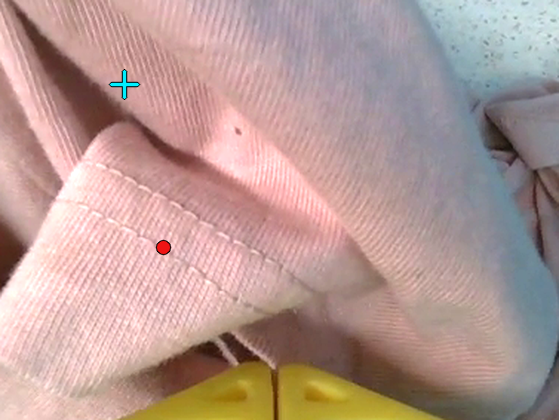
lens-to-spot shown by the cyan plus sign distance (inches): 2.9
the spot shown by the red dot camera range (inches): 2.9
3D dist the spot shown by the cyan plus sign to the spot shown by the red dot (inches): 0.8
